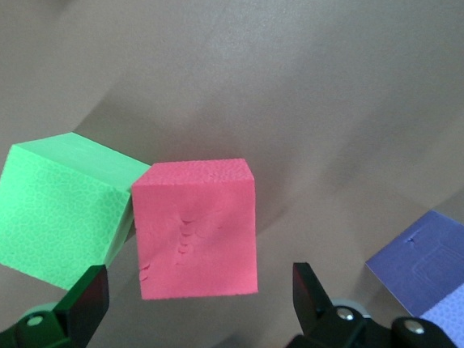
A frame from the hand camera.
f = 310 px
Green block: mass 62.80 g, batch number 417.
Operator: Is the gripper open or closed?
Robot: The gripper is open.
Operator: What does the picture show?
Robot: Green, pink and blue blocks lie on a plain grey surface, with black gripper fingers at the bottom edge.
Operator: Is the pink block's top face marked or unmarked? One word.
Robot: Marked
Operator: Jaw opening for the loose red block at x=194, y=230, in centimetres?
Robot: 5.9 cm
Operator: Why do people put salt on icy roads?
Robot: Salt lowers the freezing point of water, which helps melt the ice.
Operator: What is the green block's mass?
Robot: 62.80 g
